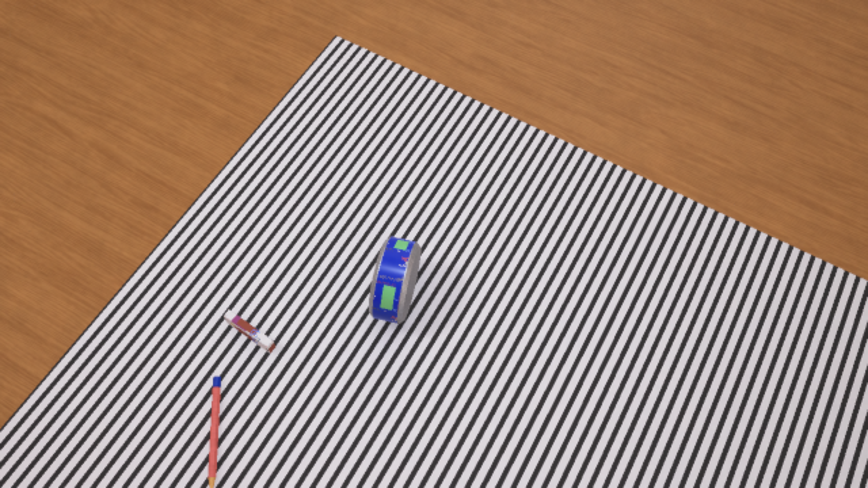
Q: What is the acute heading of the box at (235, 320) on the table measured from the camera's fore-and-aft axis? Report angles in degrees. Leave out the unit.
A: 58
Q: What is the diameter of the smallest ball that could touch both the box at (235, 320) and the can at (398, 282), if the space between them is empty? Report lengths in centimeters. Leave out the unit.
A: 10.1
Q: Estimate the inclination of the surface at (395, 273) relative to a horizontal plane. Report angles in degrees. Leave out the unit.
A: 16
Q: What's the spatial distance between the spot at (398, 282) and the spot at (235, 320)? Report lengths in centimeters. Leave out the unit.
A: 17.7
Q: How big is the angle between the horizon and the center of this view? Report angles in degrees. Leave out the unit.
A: 62
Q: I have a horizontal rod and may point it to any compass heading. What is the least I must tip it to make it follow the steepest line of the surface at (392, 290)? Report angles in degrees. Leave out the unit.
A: 40
